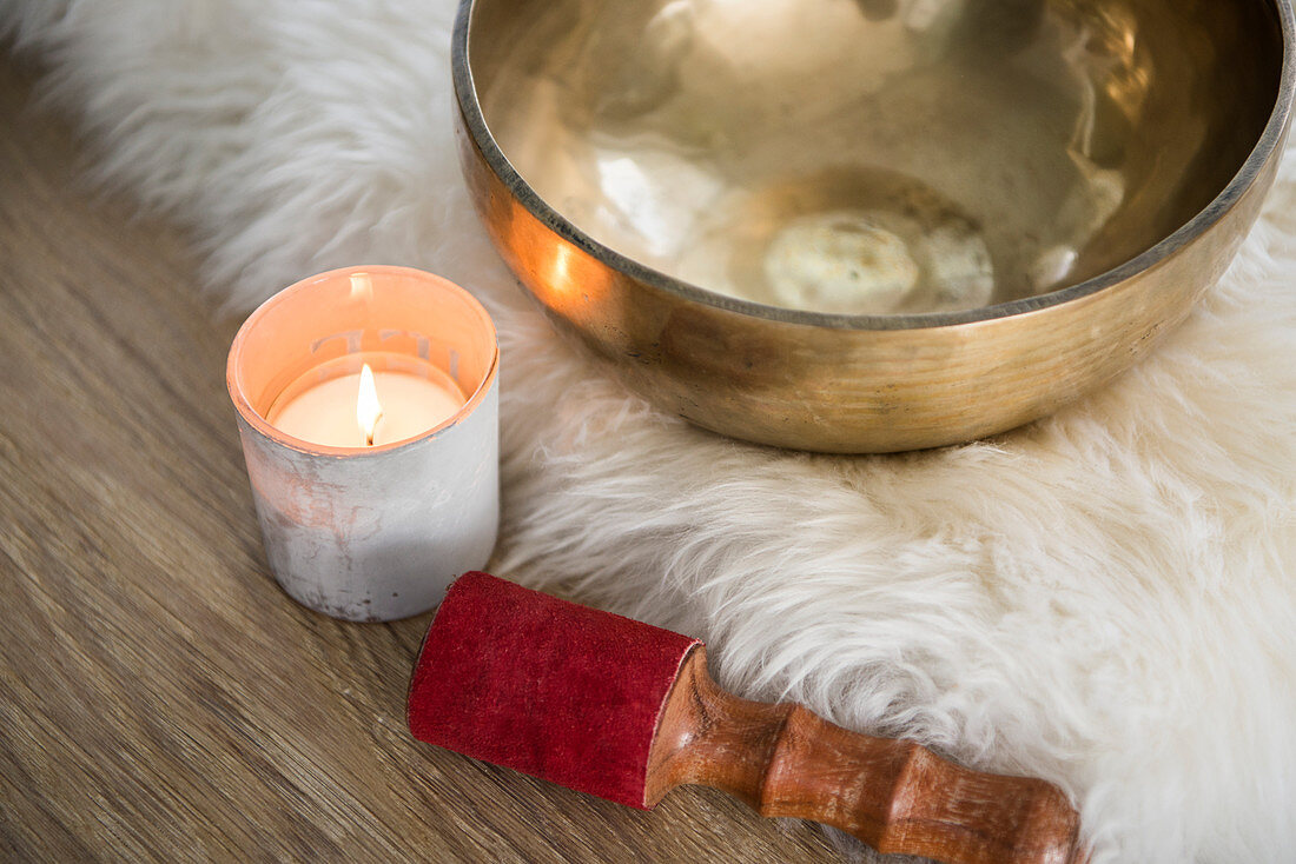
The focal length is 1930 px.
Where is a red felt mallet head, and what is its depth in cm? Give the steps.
Pixel: (544, 686)
Endpoints: (423, 650), (656, 720)
Span in the image = sqrt((656 - 423)^2 + (720 - 650)^2) = 243 px
Physical span: about 6.3 cm
Distance from the camera = focal length * physical span / span in the image = 1930 * 6.3 / 243 = 50.0 cm
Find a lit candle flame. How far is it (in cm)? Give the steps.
Pixel: (368, 405)
Endpoints: (367, 363), (370, 446)
Span in the image = sqrt((370 - 367)^2 + (446 - 363)^2) = 83 px
Physical span: about 2.4 cm
Distance from the camera = focal length * physical span / span in the image = 1930 * 2.4 / 83 = 55.8 cm
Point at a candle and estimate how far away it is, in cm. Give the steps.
Pixel: (370, 438)
Endpoints: (359, 270), (379, 619)
Span in the image = sqrt((379 - 359)^2 + (619 - 270)^2) = 350 px
Physical span: about 10.0 cm
Distance from the camera = focal length * physical span / span in the image = 1930 * 10.0 / 350 = 55.1 cm
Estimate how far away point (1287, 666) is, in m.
0.522
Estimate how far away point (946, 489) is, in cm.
55.8
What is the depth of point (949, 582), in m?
0.539
